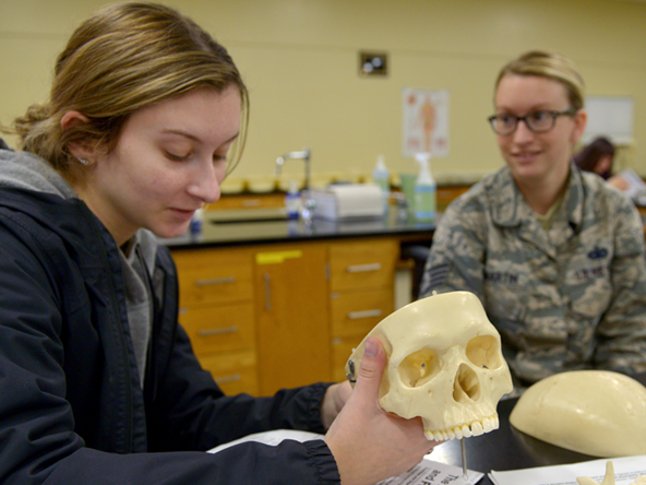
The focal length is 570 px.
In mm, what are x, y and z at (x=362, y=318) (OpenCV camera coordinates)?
(215, 404, 3003)

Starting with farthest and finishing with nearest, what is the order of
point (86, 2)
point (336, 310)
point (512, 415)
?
point (86, 2) → point (336, 310) → point (512, 415)

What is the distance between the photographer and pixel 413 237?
3043 millimetres

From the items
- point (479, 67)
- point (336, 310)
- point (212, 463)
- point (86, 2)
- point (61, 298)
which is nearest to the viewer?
point (212, 463)

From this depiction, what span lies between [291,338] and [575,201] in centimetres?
165

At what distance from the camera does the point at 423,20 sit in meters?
6.73

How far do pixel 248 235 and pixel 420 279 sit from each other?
0.94 metres

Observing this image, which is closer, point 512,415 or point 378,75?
point 512,415

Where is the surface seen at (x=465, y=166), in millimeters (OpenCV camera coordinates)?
(1835, -976, 7170)

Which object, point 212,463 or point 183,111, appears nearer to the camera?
point 212,463

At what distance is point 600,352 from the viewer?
1.65 meters

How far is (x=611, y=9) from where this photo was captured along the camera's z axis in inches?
294

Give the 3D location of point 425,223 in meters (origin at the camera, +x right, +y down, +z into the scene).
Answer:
(0.58, -0.11, 3.18)

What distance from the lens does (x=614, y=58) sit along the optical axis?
7.58 meters

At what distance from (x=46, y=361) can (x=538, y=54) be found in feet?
4.92

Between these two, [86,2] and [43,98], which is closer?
[43,98]

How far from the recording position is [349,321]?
298cm

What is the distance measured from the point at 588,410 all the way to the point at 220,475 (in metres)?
0.61

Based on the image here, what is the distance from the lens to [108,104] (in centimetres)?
88

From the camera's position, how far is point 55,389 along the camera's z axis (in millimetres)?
669

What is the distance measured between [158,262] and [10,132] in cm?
35

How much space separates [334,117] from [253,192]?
1294 mm

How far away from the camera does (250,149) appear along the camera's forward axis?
6252 mm
